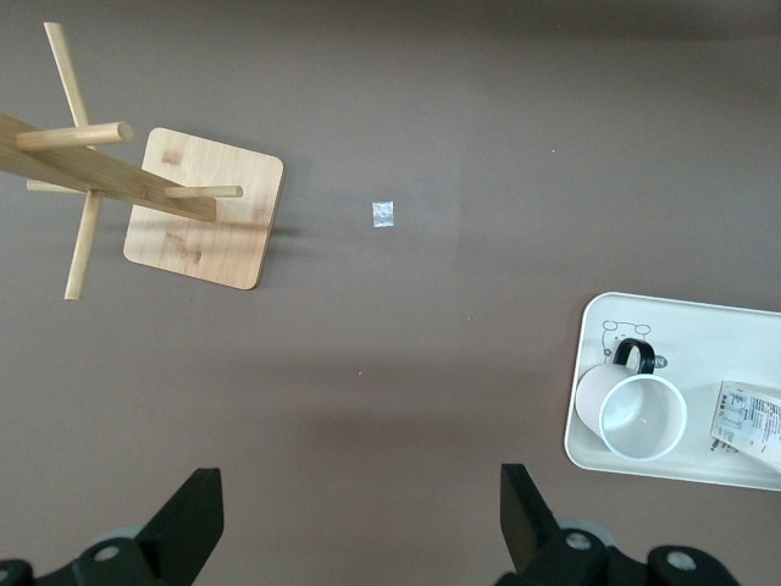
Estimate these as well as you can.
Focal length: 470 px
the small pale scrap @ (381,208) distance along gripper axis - 0.41 m.
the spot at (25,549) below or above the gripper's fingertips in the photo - Below.
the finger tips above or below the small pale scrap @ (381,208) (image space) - Below.
